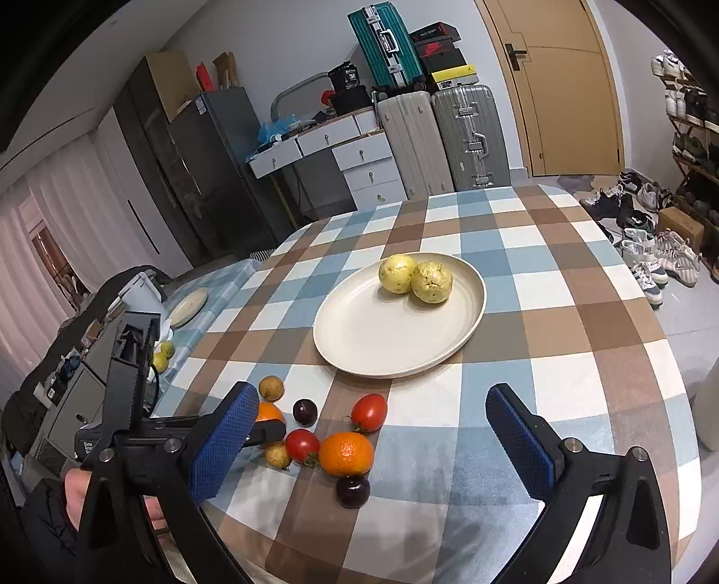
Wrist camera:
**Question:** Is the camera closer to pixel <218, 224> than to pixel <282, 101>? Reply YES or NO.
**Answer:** NO.

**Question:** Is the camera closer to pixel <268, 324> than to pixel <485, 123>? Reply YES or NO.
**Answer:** YES.

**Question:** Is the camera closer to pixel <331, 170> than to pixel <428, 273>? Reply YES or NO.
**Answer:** NO.

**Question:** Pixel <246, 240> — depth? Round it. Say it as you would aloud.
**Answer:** Two hundred thirteen centimetres.

